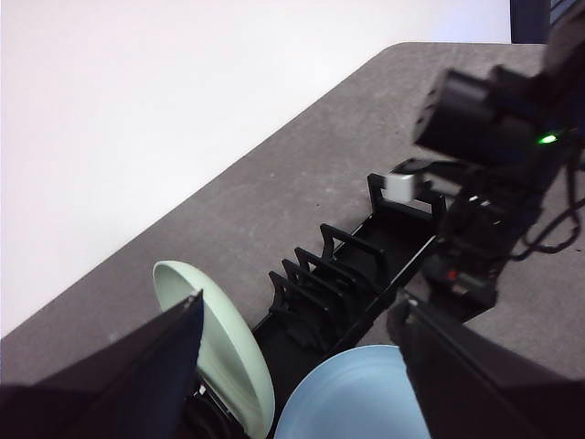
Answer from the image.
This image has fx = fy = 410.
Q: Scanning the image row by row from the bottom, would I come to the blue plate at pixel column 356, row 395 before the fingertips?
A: Yes.
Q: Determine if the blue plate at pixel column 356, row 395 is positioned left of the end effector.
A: No.
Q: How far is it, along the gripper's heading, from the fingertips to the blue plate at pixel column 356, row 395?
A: The blue plate at pixel column 356, row 395 is 9.1 inches ahead.
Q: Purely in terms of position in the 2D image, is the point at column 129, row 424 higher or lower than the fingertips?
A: The point at column 129, row 424 is lower in the 2D image.
